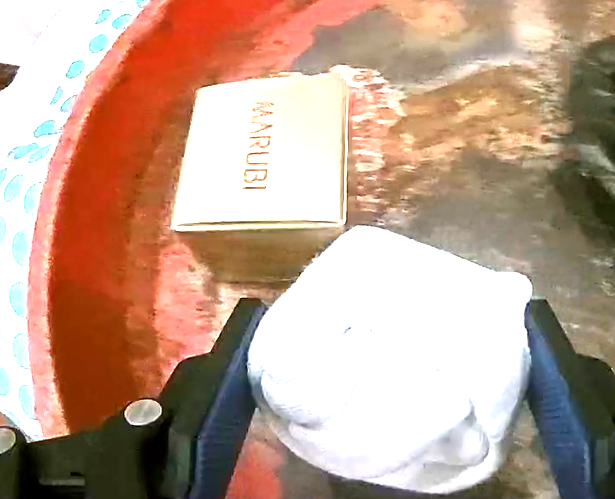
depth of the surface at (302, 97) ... 13.4 centimeters.
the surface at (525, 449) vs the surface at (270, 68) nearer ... The surface at (525, 449).
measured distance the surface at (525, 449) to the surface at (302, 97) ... 11.4 centimeters.
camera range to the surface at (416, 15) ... 19.7 centimeters.
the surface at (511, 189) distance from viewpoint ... 16.0 centimeters.
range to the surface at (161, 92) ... 18.4 centimeters.
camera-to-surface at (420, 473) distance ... 10.0 centimeters.
